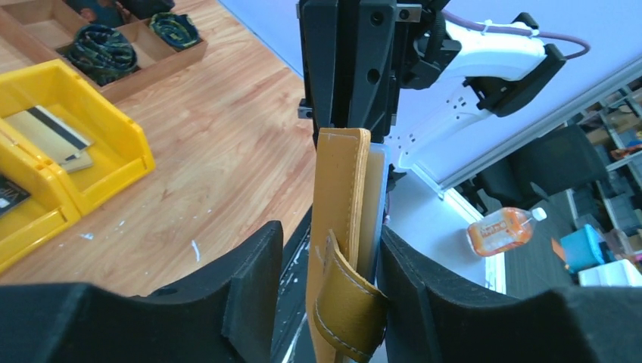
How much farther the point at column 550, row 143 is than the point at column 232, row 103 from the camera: 181 cm.
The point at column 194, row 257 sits 48 cm from the camera.
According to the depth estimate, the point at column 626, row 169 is 454 cm from the camera.
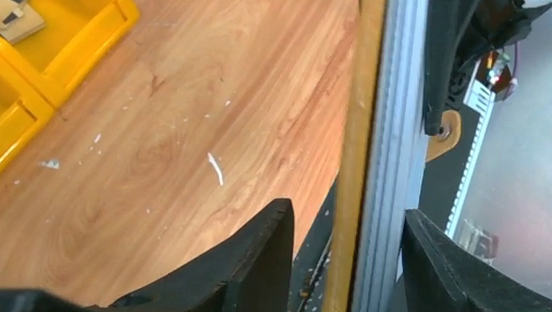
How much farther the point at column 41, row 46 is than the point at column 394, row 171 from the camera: 34 cm.
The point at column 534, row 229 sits 57 cm from the camera.
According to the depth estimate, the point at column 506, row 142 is 60 cm from the camera.
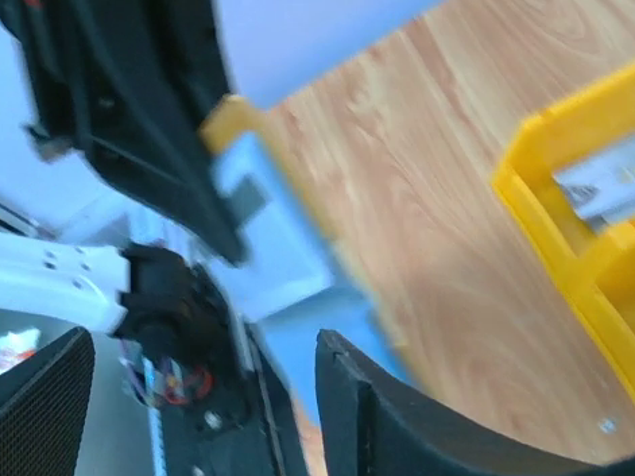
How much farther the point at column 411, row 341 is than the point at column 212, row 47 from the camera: 30 cm.
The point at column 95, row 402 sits 64 cm from the camera.
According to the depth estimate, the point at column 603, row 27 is 59 cm from the camera.
